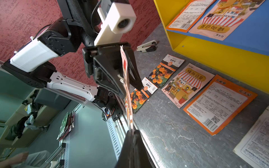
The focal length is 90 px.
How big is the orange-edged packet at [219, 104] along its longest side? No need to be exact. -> about 169 millimetres
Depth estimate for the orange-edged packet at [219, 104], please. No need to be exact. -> about 305 millimetres
